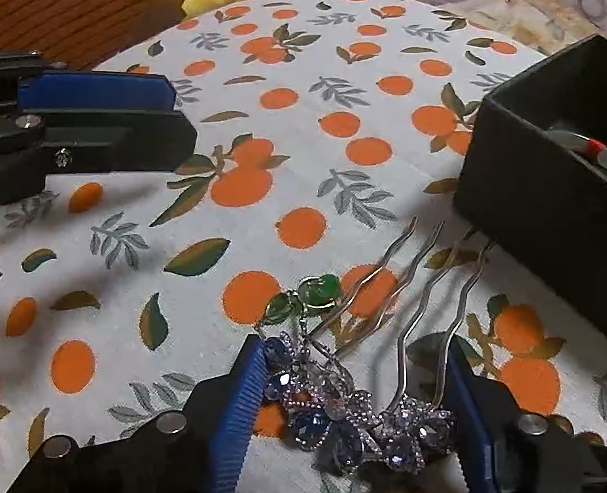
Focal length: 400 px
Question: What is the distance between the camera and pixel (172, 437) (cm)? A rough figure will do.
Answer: Estimated at 7 centimetres.

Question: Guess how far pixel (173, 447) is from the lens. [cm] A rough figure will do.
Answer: It's about 7 centimetres away.

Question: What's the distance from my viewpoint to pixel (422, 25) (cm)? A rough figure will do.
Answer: I'd estimate 27 centimetres.

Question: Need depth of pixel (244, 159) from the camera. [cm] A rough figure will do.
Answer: The camera is 19 centimetres from pixel (244, 159).

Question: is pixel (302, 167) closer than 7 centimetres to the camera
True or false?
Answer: false

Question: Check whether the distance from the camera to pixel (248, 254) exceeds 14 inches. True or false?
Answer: false

